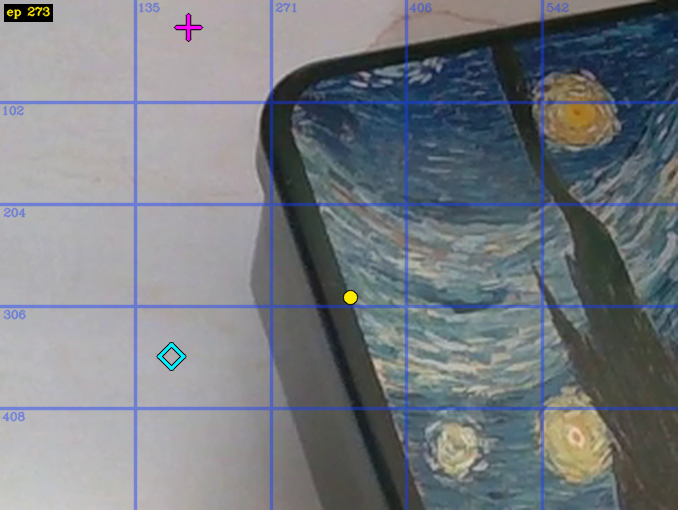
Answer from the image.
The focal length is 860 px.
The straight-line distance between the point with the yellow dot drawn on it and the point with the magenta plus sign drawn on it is 13 centimeters.
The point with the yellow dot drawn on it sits 15 centimeters from the camera.
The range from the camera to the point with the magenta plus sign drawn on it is 26 centimeters.
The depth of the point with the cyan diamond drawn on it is 22 centimeters.
